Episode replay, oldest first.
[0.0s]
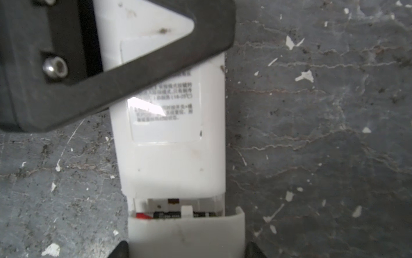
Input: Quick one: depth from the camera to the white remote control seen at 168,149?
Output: 8.8 centimeters
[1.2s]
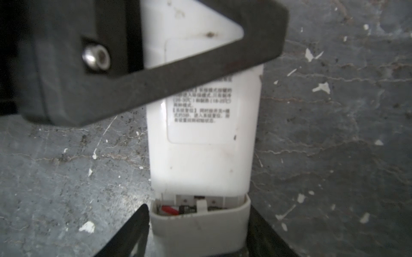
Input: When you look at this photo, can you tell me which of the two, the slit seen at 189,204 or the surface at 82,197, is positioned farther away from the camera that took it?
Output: the surface at 82,197
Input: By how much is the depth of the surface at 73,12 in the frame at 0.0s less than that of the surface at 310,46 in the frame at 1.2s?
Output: 3.7 centimeters
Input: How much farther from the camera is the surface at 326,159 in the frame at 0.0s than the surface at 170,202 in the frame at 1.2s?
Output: 4.5 centimeters
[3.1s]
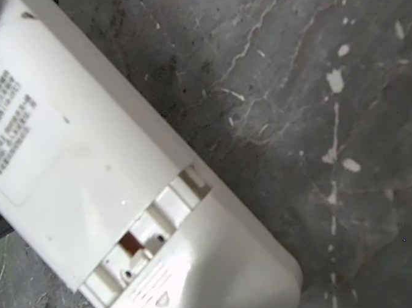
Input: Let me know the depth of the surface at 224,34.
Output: 12.4 centimeters
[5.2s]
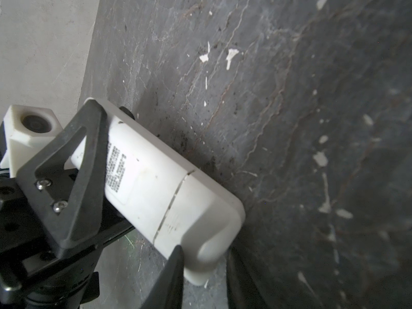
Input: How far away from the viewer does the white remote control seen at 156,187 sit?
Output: 9.8 centimeters
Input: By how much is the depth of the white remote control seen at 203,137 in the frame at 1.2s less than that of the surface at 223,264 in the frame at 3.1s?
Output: 3.8 centimeters
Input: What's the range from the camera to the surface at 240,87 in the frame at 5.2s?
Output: 9.8 centimeters
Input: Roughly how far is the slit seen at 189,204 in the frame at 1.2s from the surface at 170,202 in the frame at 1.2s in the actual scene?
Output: 1.0 centimeters
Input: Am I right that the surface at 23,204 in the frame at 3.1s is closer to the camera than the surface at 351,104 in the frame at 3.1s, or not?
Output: no
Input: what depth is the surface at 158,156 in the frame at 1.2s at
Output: 7.1 centimeters
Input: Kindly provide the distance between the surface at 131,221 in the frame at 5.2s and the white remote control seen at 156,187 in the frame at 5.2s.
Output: 3.2 centimeters
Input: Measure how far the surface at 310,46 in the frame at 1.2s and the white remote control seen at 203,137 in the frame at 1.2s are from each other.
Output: 10.9 centimeters
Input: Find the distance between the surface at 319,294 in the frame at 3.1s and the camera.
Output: 10.9 centimeters
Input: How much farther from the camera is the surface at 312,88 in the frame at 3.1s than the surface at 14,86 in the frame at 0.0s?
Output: 4.7 centimeters
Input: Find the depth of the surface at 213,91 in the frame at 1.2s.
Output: 6.2 centimeters
